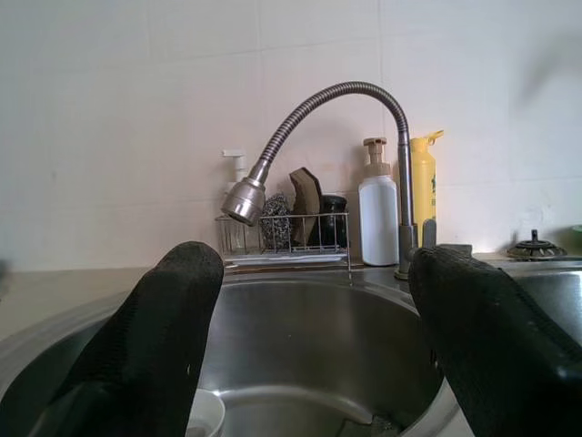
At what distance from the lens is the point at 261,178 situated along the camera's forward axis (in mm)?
376

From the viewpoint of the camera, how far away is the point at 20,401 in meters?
0.29

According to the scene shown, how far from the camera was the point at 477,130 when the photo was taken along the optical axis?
559 millimetres

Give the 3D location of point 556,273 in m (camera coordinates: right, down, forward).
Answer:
(0.337, 0.071, 0.471)

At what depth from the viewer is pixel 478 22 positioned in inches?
21.55

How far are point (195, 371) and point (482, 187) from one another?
0.58m

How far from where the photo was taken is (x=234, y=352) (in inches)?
19.80

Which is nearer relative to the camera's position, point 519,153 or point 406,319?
point 406,319

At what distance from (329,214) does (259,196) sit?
0.563 feet

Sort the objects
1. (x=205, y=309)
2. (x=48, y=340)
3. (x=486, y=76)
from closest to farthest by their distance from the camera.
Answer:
(x=205, y=309)
(x=48, y=340)
(x=486, y=76)

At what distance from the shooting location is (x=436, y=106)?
1.845 ft

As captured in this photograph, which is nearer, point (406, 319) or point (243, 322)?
point (406, 319)

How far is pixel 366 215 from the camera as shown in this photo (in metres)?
0.53

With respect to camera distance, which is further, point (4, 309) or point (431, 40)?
point (431, 40)

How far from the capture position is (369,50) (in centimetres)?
56.7

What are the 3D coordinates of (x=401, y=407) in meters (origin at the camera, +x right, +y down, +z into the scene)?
(0.121, 0.213, 0.413)

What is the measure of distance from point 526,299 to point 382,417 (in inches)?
17.14

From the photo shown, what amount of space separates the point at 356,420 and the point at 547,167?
1.501 ft

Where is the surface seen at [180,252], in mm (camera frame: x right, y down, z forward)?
(-28, 8, 90)

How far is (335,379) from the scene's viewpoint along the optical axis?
489mm

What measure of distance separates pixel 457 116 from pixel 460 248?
0.657 ft

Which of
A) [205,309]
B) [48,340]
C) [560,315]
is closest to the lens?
[205,309]

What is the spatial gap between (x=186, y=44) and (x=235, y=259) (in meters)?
0.36
